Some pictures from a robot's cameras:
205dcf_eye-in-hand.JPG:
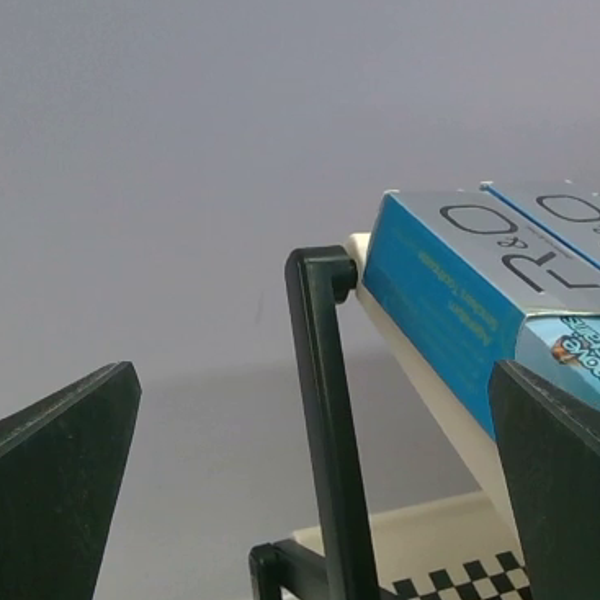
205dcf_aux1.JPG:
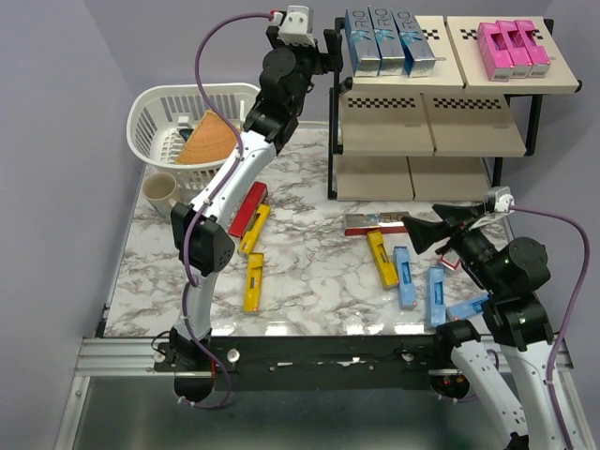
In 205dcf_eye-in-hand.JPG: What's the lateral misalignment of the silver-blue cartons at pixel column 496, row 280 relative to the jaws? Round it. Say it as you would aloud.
five centimetres to the right
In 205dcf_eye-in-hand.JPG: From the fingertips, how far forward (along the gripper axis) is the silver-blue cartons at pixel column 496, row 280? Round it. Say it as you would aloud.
four centimetres
